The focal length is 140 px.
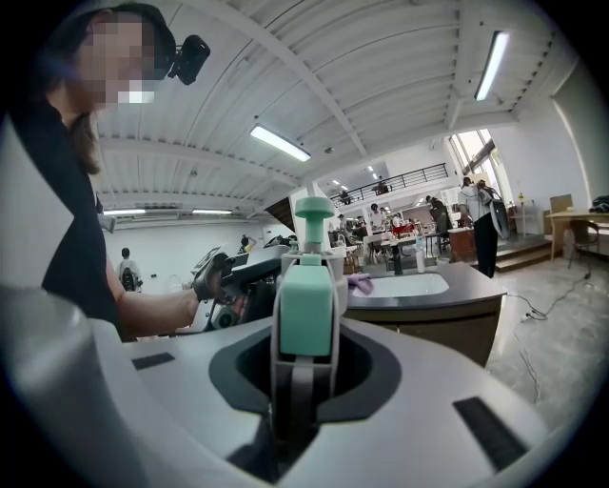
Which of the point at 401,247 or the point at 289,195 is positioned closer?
the point at 401,247

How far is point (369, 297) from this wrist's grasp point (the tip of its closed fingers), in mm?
577

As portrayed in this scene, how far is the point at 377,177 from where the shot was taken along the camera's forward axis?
7.25 metres

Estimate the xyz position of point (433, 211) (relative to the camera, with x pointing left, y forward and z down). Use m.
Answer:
(-2.963, 2.676, -0.762)

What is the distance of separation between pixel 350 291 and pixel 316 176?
340.3cm

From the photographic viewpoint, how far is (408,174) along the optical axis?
623.5 cm

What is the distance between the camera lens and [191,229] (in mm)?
3964

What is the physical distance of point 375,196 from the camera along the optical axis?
734.4cm

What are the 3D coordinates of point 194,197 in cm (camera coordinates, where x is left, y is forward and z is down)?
(291.9, 309.5, -119.7)

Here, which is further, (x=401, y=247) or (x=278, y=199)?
(x=278, y=199)

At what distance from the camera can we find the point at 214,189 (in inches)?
126.20

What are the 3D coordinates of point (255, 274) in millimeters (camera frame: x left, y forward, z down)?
(69, 184, 41)

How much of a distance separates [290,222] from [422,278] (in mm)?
5163

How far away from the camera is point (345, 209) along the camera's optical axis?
25.361ft

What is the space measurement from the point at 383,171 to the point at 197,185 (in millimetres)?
8402

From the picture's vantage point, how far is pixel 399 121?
1.92 m

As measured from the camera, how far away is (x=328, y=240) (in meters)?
3.81

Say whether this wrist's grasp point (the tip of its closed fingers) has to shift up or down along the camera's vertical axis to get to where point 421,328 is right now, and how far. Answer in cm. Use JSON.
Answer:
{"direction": "down", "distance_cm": 25.3}

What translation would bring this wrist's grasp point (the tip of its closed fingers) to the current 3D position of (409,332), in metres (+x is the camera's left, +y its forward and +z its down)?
(-0.393, 0.314, 0.278)

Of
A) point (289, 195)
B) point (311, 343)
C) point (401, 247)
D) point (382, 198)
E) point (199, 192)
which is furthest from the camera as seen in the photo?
point (382, 198)

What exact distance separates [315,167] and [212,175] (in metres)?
2.44

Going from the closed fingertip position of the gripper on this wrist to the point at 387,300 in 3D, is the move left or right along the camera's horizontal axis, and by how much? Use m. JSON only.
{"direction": "right", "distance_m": 0.327}

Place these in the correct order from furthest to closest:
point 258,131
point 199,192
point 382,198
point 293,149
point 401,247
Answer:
1. point 382,198
2. point 199,192
3. point 401,247
4. point 293,149
5. point 258,131

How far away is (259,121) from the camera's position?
5.434 feet

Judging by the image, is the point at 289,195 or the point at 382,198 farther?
the point at 382,198

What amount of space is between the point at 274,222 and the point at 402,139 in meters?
5.48

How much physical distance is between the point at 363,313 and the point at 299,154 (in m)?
2.52
